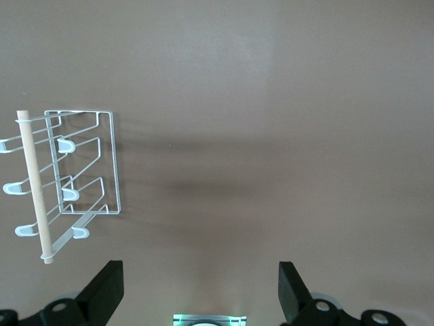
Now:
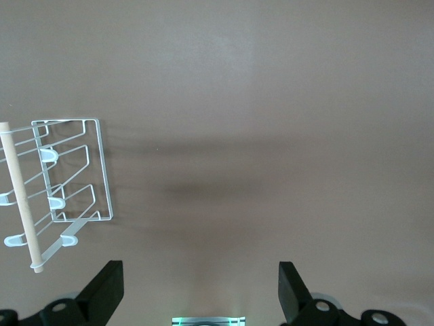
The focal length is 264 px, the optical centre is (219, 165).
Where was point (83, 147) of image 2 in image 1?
[96, 139]
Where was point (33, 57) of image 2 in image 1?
[50, 46]
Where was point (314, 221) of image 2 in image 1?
[321, 224]
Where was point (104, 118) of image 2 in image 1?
[117, 111]
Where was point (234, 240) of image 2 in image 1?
[241, 240]
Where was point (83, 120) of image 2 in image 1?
[97, 112]
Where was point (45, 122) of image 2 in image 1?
[58, 113]
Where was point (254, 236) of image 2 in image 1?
[261, 236]
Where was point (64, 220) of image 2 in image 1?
[72, 212]
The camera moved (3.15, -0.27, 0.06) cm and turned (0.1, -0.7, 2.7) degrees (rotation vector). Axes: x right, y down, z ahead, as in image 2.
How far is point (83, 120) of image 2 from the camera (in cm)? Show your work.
In image 1: (97, 112)
Lens distortion: small
With the camera's turn undone = (97, 112) rotated by (-0.1, 0.7, -2.7) degrees = (99, 118)
Parallax in x = 99 - 83 = 16 px
Pixels from centre = 99 - 219 = -120 px
Depth = (focal length · move right - pixels from centre · move ahead) / parallax = (264 · 3.15 - (-120) · 0.06) / 16 = (831.6 - (-7.2)) / 16 = 838.8 / 16 = 52.4 cm
